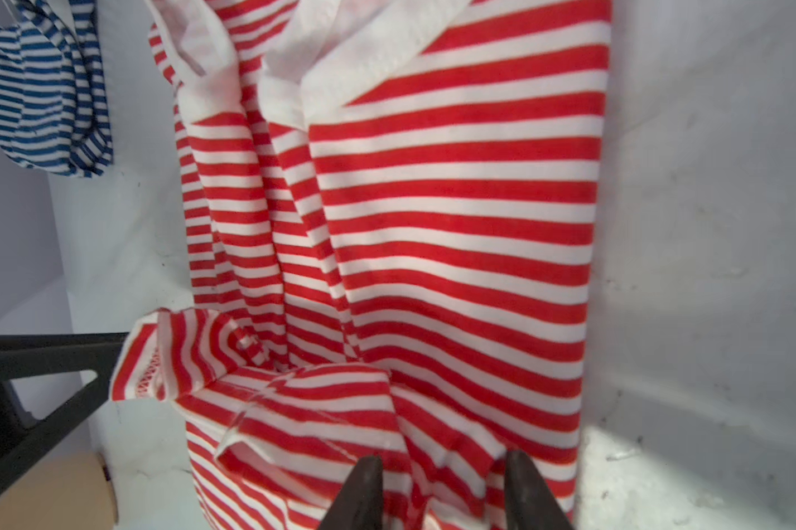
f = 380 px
Tell me how much farther the gripper must advance to line up with the striped cloth at (49, 98). Tell me briefly.
Something like 25.8 cm.
What translation, sideways and vertical only, points the jaws at the striped cloth at (49, 98)? Use a full sentence.
Move 31.5 cm to the left and 6.3 cm up to align with the striped cloth at (49, 98).
